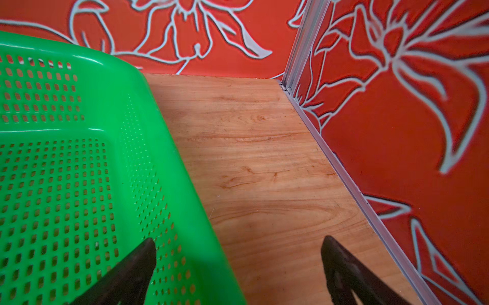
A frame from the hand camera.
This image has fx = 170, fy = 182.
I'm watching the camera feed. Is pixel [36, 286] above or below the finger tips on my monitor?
Pixel [36, 286] appears below the finger tips in the photo.
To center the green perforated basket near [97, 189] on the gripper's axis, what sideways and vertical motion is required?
The gripper should go 16.1 centimeters to the left and 3.7 centimeters down.
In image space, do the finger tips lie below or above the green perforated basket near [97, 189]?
The finger tips appear below the green perforated basket near [97, 189] in the photo.
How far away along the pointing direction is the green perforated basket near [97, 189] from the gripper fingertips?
Around 8.9 centimeters to go.
